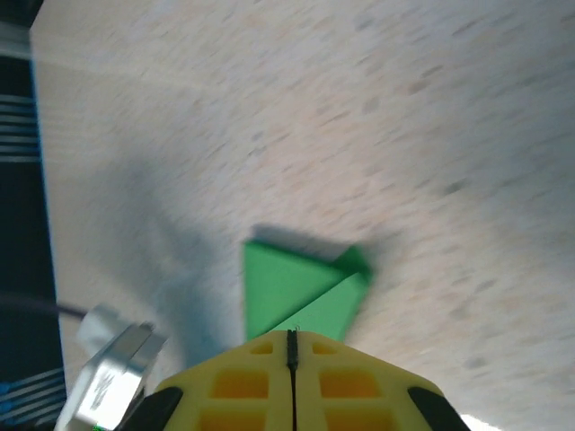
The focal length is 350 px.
(1) Please tell me whether the spot at pixel x=555, y=342 or the spot at pixel x=345, y=19 is farther from the camera.
Solution: spot at pixel x=345, y=19
(2) Can you tell how far the spot at pixel x=94, y=145 is from the camera? Give it in cm. Digits only.
Solution: 40.1
(3) Which one is closer to the lens, the spot at pixel x=110, y=360 or the spot at pixel x=46, y=288, in this image?
Solution: spot at pixel x=110, y=360
